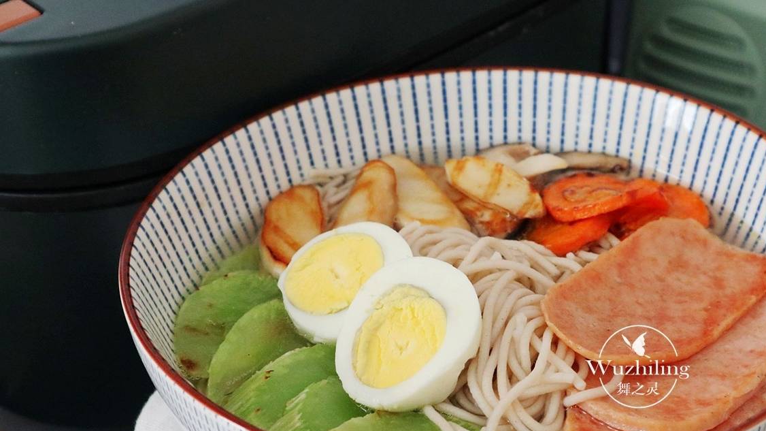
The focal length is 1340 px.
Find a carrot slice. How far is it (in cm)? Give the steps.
Pixel: (569, 233)
Edges: (526, 237), (609, 227)
Size in the image = √((609 − 526)² + (237 − 227)²) = 84 px
True size ≈ 3.2 cm
Depth = focal length × true size ÷ size in the image = 1340 × 3.2 ÷ 84 = 51.0 cm
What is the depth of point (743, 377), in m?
0.44
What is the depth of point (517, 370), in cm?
46.1
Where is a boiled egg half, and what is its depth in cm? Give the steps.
Pixel: (408, 335)
Edges: (362, 403), (454, 267)
Size in the image = √((454 − 362)² + (403 − 267)²) = 164 px
True size ≈ 5.5 cm
Depth = focal length × true size ÷ size in the image = 1340 × 5.5 ÷ 164 = 44.9 cm
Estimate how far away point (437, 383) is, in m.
0.43
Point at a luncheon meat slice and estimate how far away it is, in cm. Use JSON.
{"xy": [658, 292], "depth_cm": 47.0}
